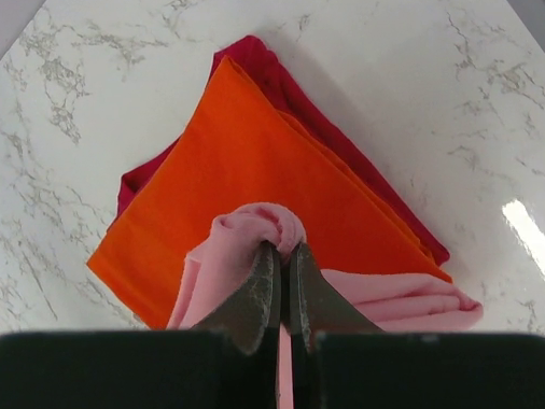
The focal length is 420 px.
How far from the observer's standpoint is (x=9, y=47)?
462mm

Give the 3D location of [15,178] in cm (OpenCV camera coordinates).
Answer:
(-28.7, -3.0, 48.1)

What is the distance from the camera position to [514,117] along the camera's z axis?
10.11 inches

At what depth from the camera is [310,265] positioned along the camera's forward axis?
119mm

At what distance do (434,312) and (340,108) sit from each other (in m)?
0.16

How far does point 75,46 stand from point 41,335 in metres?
0.45

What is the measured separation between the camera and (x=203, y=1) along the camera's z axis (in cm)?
34.7

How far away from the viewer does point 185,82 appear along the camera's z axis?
0.36 meters

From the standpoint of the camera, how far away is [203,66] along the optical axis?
354 mm

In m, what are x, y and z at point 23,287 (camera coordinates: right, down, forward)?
(-0.288, 0.096, 0.500)

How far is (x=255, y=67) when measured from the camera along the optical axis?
0.32 meters

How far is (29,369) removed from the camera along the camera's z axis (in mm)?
33

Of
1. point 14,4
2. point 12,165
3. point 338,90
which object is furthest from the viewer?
point 12,165

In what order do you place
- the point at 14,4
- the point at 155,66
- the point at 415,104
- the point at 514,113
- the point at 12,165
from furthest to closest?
the point at 12,165 > the point at 14,4 > the point at 155,66 > the point at 415,104 > the point at 514,113

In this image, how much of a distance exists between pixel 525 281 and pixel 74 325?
437 mm

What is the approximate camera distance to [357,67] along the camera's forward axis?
29.7 centimetres

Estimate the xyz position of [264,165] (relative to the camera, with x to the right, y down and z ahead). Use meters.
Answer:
(-0.005, -0.026, 0.279)

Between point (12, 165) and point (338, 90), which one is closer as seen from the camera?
point (338, 90)

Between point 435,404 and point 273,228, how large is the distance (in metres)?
0.11

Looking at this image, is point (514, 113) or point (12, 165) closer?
point (514, 113)

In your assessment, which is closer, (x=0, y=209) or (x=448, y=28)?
(x=448, y=28)

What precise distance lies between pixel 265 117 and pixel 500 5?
164 millimetres

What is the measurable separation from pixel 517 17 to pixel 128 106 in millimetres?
322
